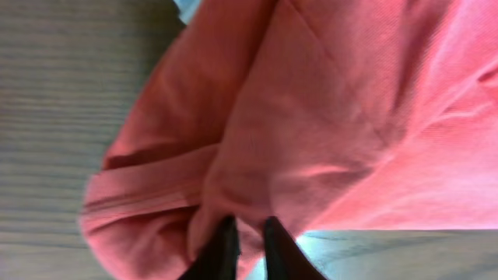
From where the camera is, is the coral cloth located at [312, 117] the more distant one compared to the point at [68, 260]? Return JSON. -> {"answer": false}
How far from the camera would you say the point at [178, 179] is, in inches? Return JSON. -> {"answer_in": 4.0}
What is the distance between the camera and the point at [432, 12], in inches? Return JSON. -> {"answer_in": 3.6}
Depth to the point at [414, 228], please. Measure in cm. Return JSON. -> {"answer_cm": 13.6}
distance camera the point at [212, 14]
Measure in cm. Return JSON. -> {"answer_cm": 9.4}
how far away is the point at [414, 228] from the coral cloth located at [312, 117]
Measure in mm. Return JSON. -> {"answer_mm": 96}
